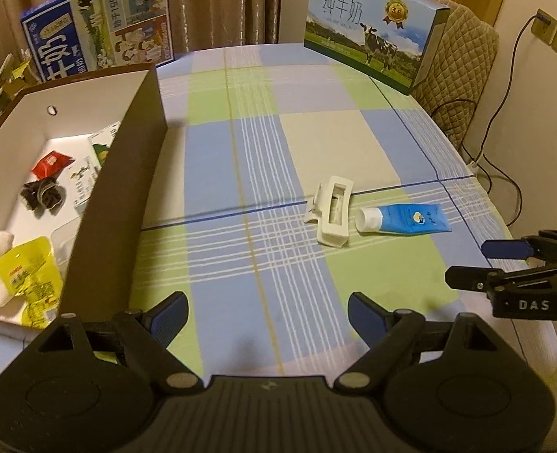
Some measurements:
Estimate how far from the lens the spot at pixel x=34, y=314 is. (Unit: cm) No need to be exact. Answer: Roughly 23 cm
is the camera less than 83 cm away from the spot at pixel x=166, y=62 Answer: Yes
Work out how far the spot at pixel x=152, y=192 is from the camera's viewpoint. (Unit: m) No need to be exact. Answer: Roughly 0.34 m
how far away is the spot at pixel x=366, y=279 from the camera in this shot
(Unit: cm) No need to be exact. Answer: Roughly 30 cm
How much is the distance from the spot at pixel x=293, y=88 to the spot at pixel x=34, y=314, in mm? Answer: Roughly 515 mm
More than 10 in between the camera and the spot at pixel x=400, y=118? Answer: Yes
